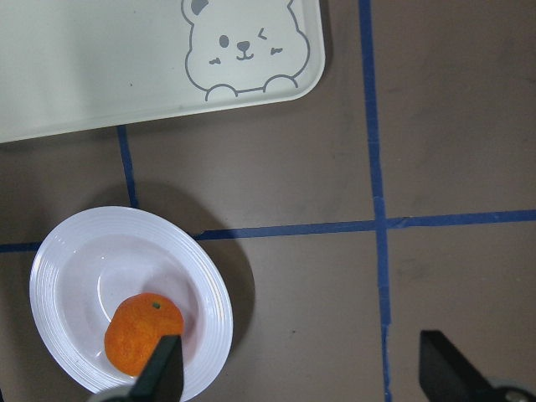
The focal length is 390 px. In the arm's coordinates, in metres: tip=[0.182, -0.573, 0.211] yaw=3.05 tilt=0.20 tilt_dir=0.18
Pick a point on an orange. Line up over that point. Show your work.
Orange: pixel (146, 317)
Going straight down, the gripper lands at: (327, 228)
Error right in the picture ~ -0.167 m
Error up in the picture ~ -0.080 m
Picture right, in the arm's axes = (cos(yaw), sin(yaw)) = (cos(3.05), sin(3.05)) = (-0.996, 0.091)
Picture up, in the arm's axes = (-sin(yaw), cos(yaw)) = (-0.091, -0.996)
Move = error right * picture right + error up * picture up = -0.167 * (-0.996, 0.091) + (-0.080) * (-0.091, -0.996) = (0.174, 0.064) m
Goal = tip + move = (0.182, -0.573) + (0.174, 0.064) = (0.356, -0.509) m
Length of the move = sqrt(0.174**2 + 0.064**2) = 0.185 m
Lined up to begin with (within 0.02 m)? 0.185 >= 0.02, so no
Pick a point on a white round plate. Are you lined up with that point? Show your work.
White round plate: pixel (109, 255)
Going straight down, the gripper lands at: (327, 228)
Error right in the picture ~ -0.223 m
Error up in the picture ~ -0.030 m
Picture right, in the arm's axes = (cos(yaw), sin(yaw)) = (cos(3.05), sin(3.05)) = (-0.996, 0.091)
Picture up, in the arm's axes = (-sin(yaw), cos(yaw)) = (-0.091, -0.996)
Move = error right * picture right + error up * picture up = -0.223 * (-0.996, 0.091) + (-0.030) * (-0.091, -0.996) = (0.225, 0.010) m
Goal = tip + move = (0.182, -0.573) + (0.225, 0.010) = (0.407, -0.563) m
Length of the move = sqrt(0.225**2 + 0.010**2) = 0.225 m
Lined up (within 0.02 m)? 0.225 >= 0.02, so no
